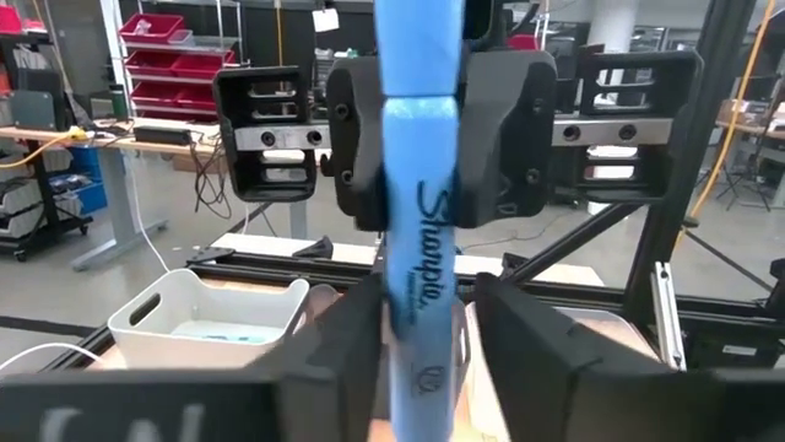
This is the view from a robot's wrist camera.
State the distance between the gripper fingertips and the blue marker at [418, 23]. 0.067m
